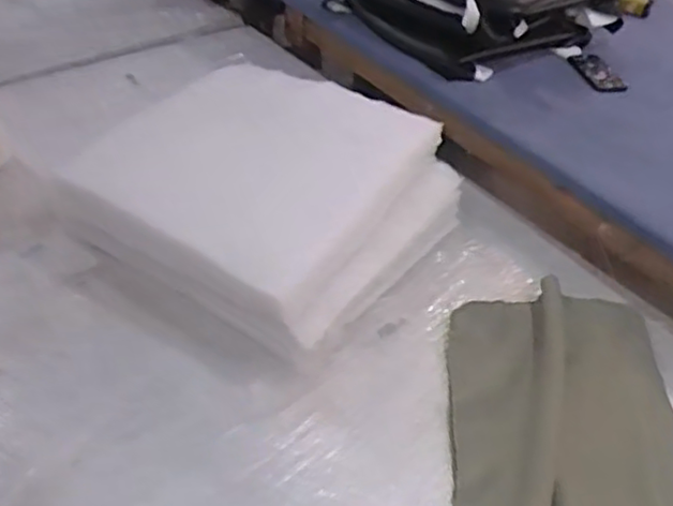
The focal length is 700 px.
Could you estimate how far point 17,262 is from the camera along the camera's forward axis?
1.210 meters

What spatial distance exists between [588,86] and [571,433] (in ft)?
2.903

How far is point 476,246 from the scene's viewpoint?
1.330m

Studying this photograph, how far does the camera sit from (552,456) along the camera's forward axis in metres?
0.986

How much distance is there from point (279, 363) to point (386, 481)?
241 mm

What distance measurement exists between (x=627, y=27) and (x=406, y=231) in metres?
0.953

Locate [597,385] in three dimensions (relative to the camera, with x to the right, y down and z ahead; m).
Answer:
(0.402, 0.204, 1.084)

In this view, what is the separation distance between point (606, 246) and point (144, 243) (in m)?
0.876

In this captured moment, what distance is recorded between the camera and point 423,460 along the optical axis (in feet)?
3.281

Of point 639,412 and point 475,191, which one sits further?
point 475,191

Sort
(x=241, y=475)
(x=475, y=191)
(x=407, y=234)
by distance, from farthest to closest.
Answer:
(x=475, y=191) > (x=407, y=234) > (x=241, y=475)

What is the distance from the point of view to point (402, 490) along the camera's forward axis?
0.960 meters

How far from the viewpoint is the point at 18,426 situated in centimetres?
98.1

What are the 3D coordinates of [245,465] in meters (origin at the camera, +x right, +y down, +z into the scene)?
(-0.124, 0.292, 0.964)

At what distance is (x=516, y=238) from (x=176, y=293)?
0.656 m

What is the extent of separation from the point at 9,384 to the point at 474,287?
2.541ft

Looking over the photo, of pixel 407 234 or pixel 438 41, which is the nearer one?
pixel 407 234

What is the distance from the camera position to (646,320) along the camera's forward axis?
122.1 centimetres

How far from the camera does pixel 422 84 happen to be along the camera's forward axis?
160.8cm

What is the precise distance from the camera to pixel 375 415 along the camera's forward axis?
1047 millimetres

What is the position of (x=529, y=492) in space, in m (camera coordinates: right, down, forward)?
(0.261, 0.323, 0.947)

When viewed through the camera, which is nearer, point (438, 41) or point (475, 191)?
point (475, 191)

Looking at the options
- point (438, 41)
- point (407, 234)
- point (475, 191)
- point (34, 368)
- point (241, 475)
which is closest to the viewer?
point (241, 475)
